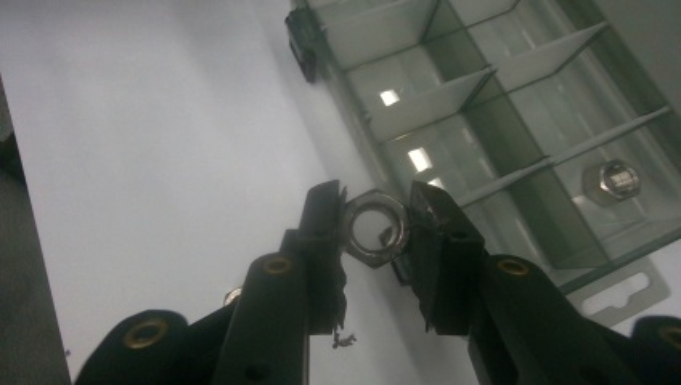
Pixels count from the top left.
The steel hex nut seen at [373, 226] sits 91 mm from the camera.
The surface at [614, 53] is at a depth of 166 mm.
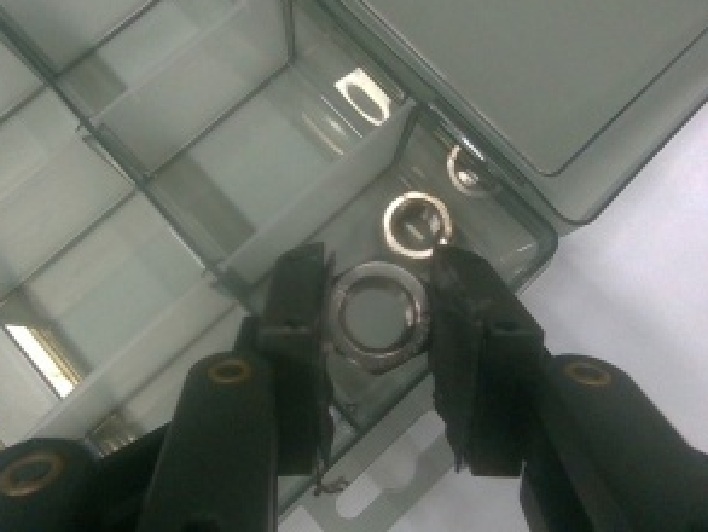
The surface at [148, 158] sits 152 mm from the camera.
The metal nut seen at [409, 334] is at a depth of 97 mm.
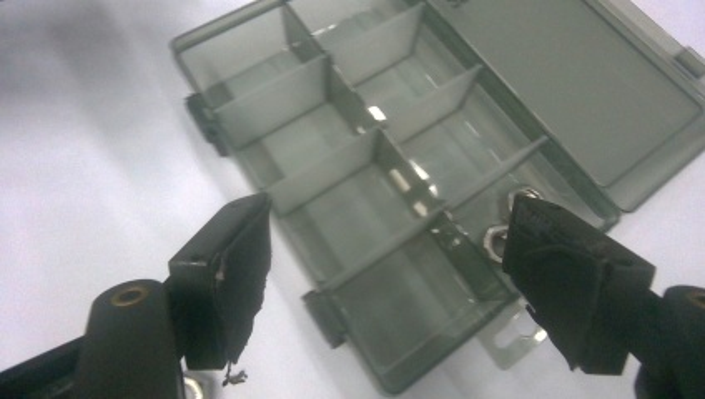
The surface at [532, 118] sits 175 mm from the camera.
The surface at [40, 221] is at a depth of 197 mm.
